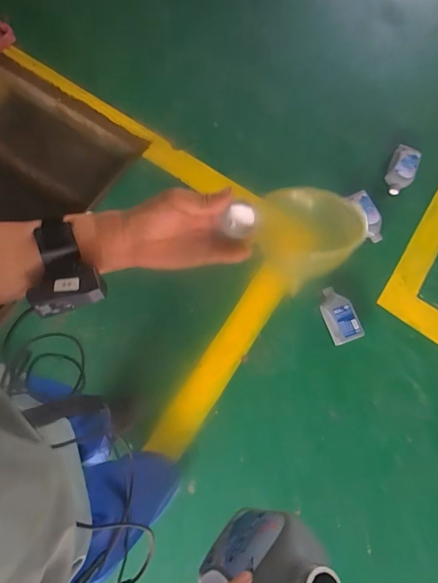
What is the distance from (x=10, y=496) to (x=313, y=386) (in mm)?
1208

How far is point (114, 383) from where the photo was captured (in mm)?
1387

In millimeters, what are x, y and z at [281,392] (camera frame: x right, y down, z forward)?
(248, 399, 1454)

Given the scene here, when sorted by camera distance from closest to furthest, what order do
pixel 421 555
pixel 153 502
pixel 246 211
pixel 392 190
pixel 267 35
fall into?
pixel 246 211
pixel 153 502
pixel 421 555
pixel 392 190
pixel 267 35

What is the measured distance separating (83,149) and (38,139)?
0.226 meters

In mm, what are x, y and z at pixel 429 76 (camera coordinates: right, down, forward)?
(936, -957, 1635)

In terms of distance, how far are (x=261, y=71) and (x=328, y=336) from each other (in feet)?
4.162

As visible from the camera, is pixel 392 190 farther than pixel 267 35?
No

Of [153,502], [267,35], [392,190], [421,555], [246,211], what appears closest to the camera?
[246,211]

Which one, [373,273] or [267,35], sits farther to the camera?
[267,35]

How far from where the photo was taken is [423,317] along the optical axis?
142.3 centimetres

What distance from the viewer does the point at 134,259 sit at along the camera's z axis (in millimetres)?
398

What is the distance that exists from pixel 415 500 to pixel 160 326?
3.604 feet

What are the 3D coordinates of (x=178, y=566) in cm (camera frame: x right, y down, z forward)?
(-16.0, 107.7, 143.9)

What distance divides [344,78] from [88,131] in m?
1.244

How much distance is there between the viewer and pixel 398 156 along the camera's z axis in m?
1.539

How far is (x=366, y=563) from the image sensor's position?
1286 mm

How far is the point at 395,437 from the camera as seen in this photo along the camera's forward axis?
52.48 inches

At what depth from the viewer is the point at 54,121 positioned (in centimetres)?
183.5

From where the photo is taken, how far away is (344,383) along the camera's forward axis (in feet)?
4.454

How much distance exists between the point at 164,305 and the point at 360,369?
76.7 centimetres

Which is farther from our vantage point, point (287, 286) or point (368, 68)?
point (368, 68)

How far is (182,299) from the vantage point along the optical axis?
1420mm
